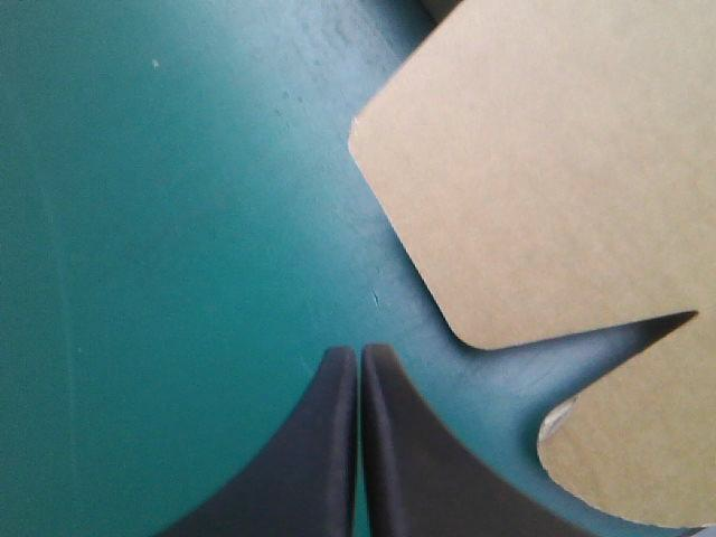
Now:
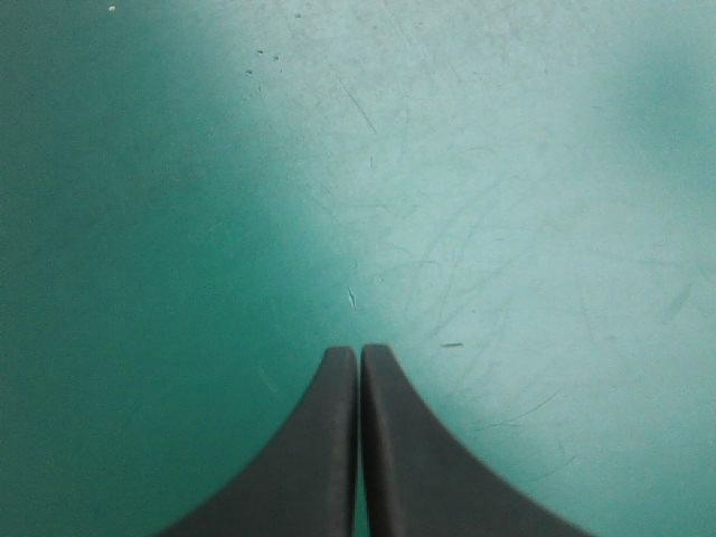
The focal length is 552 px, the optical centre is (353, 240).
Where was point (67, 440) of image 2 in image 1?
[146, 428]
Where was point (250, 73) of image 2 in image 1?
[278, 113]
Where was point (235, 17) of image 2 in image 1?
[263, 66]
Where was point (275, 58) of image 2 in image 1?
[299, 100]
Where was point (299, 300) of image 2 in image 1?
[332, 303]
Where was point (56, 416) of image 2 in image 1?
[136, 410]
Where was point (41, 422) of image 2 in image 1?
[124, 415]
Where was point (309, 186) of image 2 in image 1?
[334, 206]
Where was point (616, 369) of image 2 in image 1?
[600, 346]
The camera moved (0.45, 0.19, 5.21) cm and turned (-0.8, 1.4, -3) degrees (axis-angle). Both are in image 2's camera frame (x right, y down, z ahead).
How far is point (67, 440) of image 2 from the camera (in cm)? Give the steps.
Same point in image 1: (146, 428)
Lens distortion: small
Without the rotation = (146, 428) rotated by (0.8, -1.4, 3) degrees = (122, 410)
Parallax in x = 122 - 67 = 55 px
Pixels from centre = 122 - 353 = -231 px
Depth = (focal length * move right - pixels from centre * move ahead) / parallax = (552 * 0.45 - (-231) * 5.21) / 55 = (248.4 - (-1203.51)) / 55 = 1451.91 / 55 = 26.4 cm
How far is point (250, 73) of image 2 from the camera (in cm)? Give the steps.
Same point in image 1: (278, 113)
Lens distortion: small
Without the rotation = (278, 113) rotated by (0.8, -1.4, 3) degrees = (271, 100)
Parallax in y = 100 - 73 = 27 px
Pixels from centre = 100 - 240 = -140 px
Depth = (focal length * move down - pixels from centre * move ahead) / parallax = (552 * 0.19 - (-140) * 5.21) / 27 = (104.88 - (-729.4)) / 27 = 834.28 / 27 = 30.9 cm
